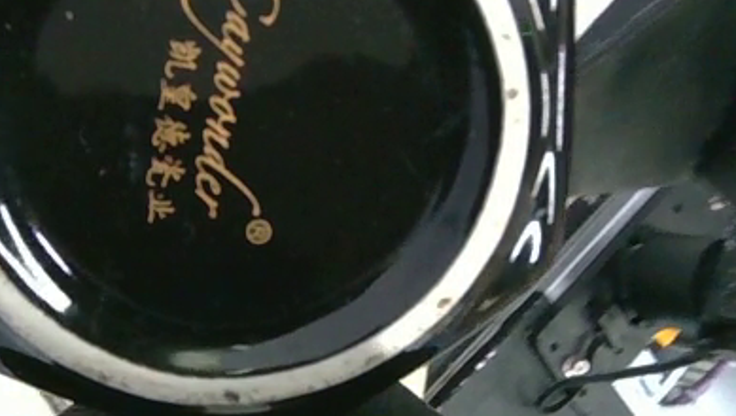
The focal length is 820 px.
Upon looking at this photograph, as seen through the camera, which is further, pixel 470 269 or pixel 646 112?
pixel 646 112

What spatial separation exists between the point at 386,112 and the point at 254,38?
1.3 centimetres

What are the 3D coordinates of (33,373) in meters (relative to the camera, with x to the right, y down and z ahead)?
(-0.032, 0.016, 0.075)

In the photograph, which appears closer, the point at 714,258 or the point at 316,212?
the point at 316,212

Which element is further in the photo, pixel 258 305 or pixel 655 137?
pixel 655 137

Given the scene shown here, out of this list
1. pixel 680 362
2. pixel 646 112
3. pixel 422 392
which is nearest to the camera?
pixel 646 112

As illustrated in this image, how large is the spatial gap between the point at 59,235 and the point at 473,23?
4.0cm

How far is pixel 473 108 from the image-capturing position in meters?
0.071

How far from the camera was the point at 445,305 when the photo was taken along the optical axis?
7.5cm

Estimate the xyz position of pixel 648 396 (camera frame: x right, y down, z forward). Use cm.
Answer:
(19.4, 13.2, 59.9)

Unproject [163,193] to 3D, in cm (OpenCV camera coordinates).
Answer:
(-1.8, -0.1, 7.0)

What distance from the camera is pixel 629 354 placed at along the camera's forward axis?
570mm

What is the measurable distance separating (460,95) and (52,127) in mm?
35

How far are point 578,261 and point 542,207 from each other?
1.603 ft

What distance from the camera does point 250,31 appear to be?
0.067 metres

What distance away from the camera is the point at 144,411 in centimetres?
7.7

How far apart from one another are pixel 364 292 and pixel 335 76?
1.9 centimetres

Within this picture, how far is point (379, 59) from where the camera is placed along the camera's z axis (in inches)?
2.71

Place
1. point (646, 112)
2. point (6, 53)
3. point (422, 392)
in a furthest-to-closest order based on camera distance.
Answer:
point (422, 392) → point (646, 112) → point (6, 53)

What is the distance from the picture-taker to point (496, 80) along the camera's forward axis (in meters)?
0.070

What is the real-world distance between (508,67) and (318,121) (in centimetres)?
1.6

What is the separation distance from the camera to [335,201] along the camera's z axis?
0.236 feet

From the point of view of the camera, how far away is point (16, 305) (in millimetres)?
70
